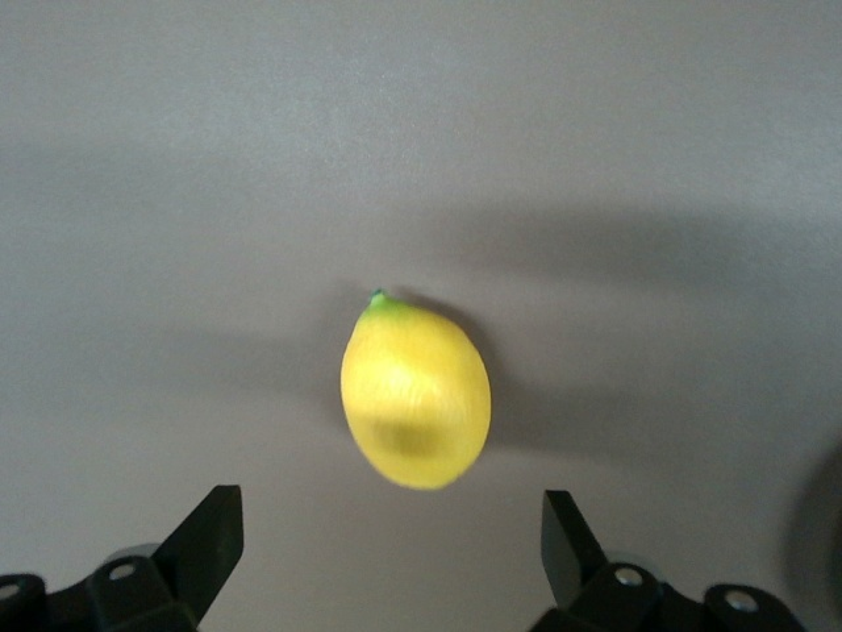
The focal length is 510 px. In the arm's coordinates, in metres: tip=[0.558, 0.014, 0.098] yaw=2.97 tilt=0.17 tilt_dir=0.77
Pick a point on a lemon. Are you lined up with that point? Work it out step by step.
Lemon: pixel (416, 391)
Spot straight below the gripper: (410, 449)
Error right in the image ≈ 0.004 m
Error up in the image ≈ 0.025 m
Image right, in the arm's axes = (cos(yaw), sin(yaw)) = (cos(2.97), sin(2.97)) = (-0.985, 0.171)
Image up, in the arm's axes = (-sin(yaw), cos(yaw)) = (-0.171, -0.985)
Move = error right × image right + error up × image up = 0.004 × (-0.985, 0.171) + 0.025 × (-0.171, -0.985) = (-0.008, -0.024) m
Target = tip + move = (0.558, 0.014) + (-0.008, -0.024) = (0.550, -0.010) m
Length of the move = √((-0.008)² + (-0.024)²) = 0.025 m
Lined up (within 0.02 m)? 0.025 ≥ 0.02, so no
